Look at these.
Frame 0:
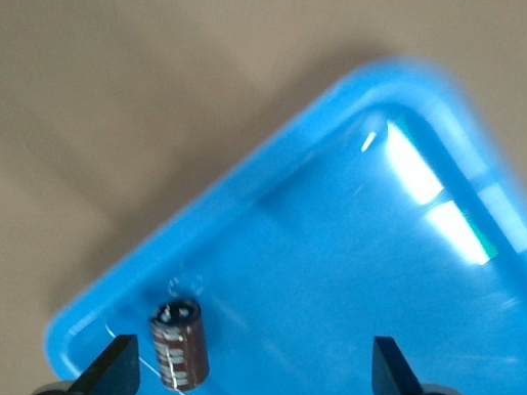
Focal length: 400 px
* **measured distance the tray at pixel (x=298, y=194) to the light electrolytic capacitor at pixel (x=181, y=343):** 3.9 inches
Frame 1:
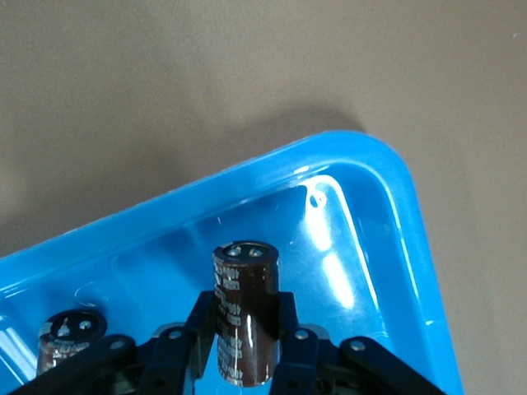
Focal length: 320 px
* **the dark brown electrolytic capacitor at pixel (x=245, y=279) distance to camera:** 5.3 inches
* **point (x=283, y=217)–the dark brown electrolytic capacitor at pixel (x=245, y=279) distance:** 1.7 inches
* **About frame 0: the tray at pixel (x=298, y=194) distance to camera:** 8.4 inches
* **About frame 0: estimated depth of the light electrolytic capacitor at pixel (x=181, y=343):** 8.2 inches
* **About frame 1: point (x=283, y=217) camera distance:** 6.5 inches
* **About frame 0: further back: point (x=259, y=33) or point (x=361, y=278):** point (x=361, y=278)
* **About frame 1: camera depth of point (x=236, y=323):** 5.5 inches
